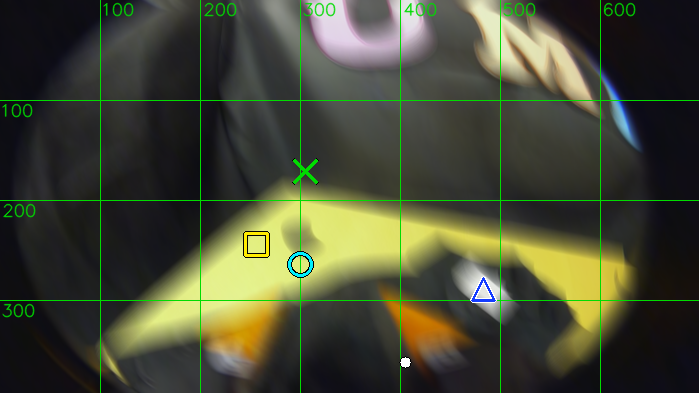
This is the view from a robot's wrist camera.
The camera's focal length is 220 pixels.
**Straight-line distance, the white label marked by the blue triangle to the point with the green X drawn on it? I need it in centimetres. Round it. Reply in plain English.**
Estimated: 51 cm.

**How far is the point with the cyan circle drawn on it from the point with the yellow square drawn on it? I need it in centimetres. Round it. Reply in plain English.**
Just about 9 cm.

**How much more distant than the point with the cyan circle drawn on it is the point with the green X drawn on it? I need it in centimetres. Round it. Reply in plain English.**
I'd say 31 cm.

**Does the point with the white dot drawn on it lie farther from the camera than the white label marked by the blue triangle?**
No.

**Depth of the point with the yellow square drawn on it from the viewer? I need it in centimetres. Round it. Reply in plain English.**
31 cm.

